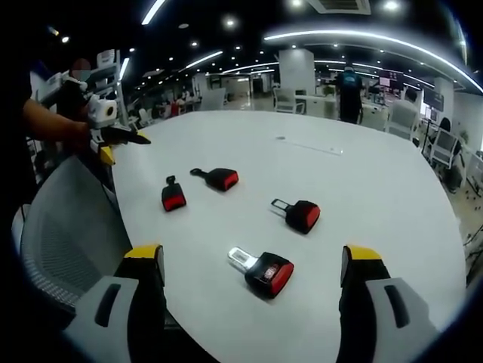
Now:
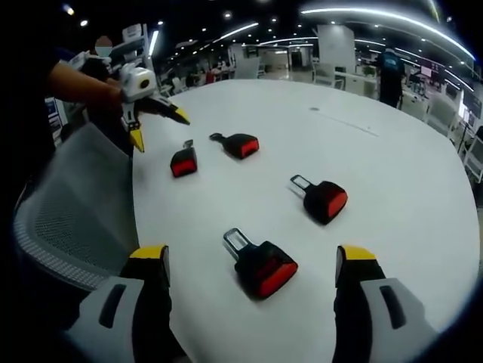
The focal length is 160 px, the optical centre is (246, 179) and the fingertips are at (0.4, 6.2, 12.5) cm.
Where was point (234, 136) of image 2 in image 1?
[215, 171]
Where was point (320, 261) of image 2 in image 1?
[309, 261]
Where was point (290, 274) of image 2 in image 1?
[289, 273]
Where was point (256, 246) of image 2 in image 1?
[258, 258]
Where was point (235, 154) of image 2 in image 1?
[219, 187]
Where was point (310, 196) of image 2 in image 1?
[290, 214]
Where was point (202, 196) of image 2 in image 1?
[196, 225]
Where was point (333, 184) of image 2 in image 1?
[307, 202]
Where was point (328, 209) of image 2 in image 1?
[307, 221]
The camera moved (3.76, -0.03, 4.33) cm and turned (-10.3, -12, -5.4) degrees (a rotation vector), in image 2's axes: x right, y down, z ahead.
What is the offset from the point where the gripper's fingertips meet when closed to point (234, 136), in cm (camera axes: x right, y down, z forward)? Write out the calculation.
In image 1: (215, 171)
Lens distortion: small
With the camera's turn undone = (215, 171) rotated by (10.3, 12, 5.4) degrees = (251, 141)
Shift in x = 251 - 234 = 17 px
Pixels from centre = 251 - 246 = 5 px
Depth = (focal length · move right - pixels from centre · move ahead) / shift = (160 · 3.76 - 5 · 4.33) / 17 = (601.6 - 21.65) / 17 = 579.95 / 17 = 34.1 cm
Right of the camera ≈ -2.6 cm
Down from the camera ≈ -9.4 cm
From the fingertips = (right, down, depth) - fingertips = (-2.6, -9.4, 34.1) - (0.4, 6.2, 12.5) = (-3.0, -15.6, 21.6) cm
Between the fingers? no
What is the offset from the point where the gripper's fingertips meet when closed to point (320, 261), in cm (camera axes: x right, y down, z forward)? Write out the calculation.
In image 1: (309, 261)
Lens distortion: too large to triangulate
Depth ≈ 15.0 cm
Right of the camera ≈ 8.4 cm
Down from the camera ≈ 9.2 cm
From the fingertips = (right, down, depth) - fingertips = (8.4, 9.2, 15.0) - (0.4, 6.2, 12.5) = (8.0, 3.0, 2.5) cm
Between the fingers? no
